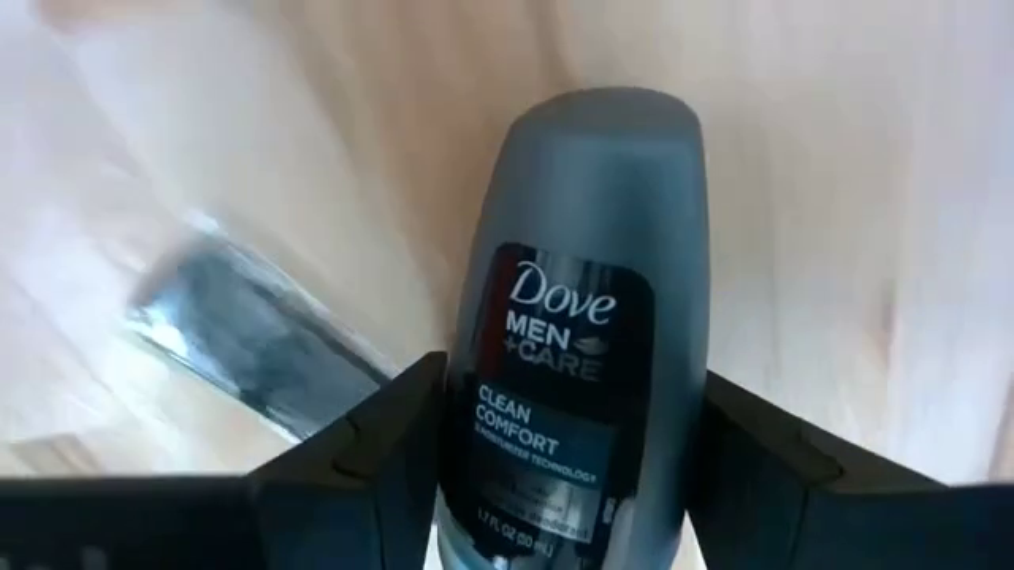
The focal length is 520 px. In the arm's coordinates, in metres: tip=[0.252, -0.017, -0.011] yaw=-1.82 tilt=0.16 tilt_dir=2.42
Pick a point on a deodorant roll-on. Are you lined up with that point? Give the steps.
Deodorant roll-on: pixel (575, 371)
Spot straight below the gripper: (557, 374)
Offset right in the image ≈ 0.001 m
Offset up in the image ≈ 0.023 m
Image right, in the arm's axes = (cos(yaw), sin(yaw)) = (cos(-1.82), sin(-1.82)) = (-0.247, -0.969)
Image up, in the arm's axes = (-sin(yaw), cos(yaw)) = (0.969, -0.247)
Move = offset right * image right + offset up * image up = 0.001 * (-0.247, -0.969) + 0.023 * (0.969, -0.247) = (0.022, -0.007) m
Goal = tip + move = (0.252, -0.017) + (0.022, -0.007) = (0.274, -0.024) m
Length of the move = sqrt(0.022^2 + (-0.007)^2) = 0.023 m
Lined up (within 0.02 m)? 0.023 >= 0.02, so no
